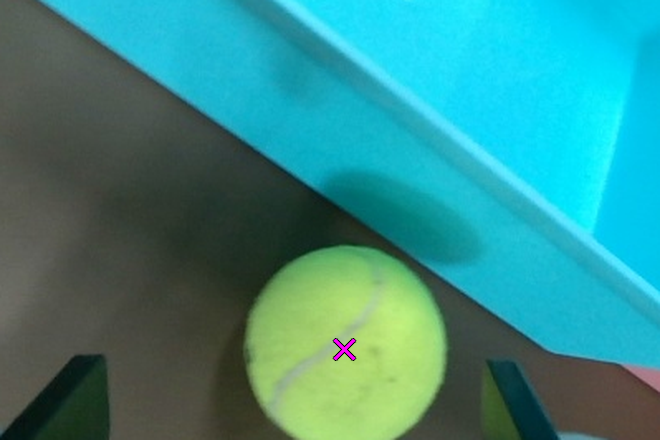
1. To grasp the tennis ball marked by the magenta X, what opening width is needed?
7 cm
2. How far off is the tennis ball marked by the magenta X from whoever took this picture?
20 cm
